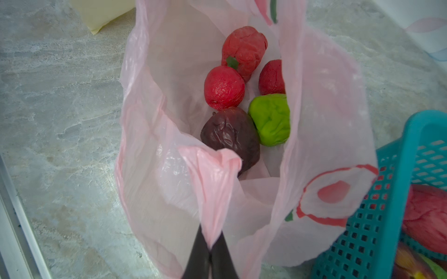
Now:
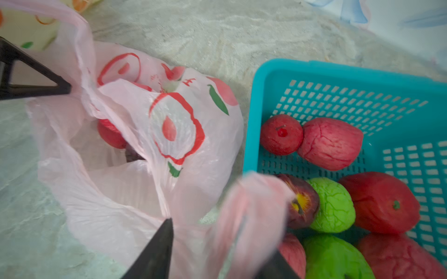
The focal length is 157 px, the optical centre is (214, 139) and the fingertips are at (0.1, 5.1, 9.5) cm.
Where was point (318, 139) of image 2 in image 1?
[437, 213]
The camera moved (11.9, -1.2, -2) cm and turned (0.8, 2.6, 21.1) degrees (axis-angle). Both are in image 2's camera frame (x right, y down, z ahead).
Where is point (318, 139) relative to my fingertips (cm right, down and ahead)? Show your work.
In image 1: (437, 213)
Lens distortion: small
Corrected for the turn = (437, 213) rotated by (-0.8, -2.6, -21.1) degrees = (428, 132)
Parallax in x = 428 − 318 = 110 px
Pixels from centre = 428 − 214 = 214 px
Depth = (focal length × move right − pixels from centre × move ahead) / parallax = (157 × 11.9 − 214 × (-2)) / 110 = (1868.3 − (-428)) / 110 = 2296.3 / 110 = 20.9 cm
Right of the camera ≈ 14.0 cm
Down from the camera ≈ 0.0 cm
From the fingertips = (right, down, depth) − fingertips = (14.0, 0.0, 20.9) − (0.1, 5.1, 9.5) = (13.9, -5.1, 11.4) cm
Between the fingers? no
